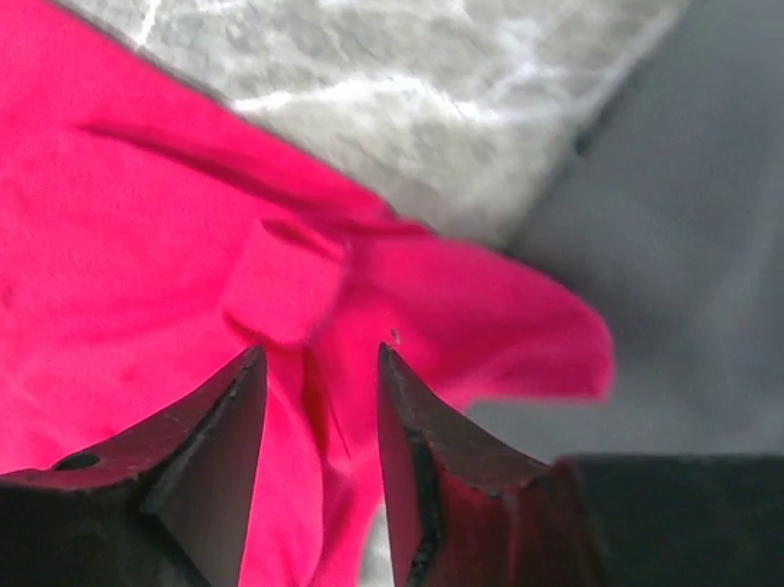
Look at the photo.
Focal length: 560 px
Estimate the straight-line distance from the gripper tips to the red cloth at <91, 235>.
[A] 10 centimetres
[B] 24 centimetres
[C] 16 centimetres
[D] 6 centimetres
[A] 10 centimetres
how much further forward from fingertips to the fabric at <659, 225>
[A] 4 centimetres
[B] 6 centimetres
[A] 4 centimetres
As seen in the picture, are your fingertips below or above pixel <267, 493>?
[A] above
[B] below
[A] above
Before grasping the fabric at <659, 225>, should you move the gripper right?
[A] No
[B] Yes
[B] Yes
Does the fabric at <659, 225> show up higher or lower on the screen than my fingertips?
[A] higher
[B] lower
[A] higher
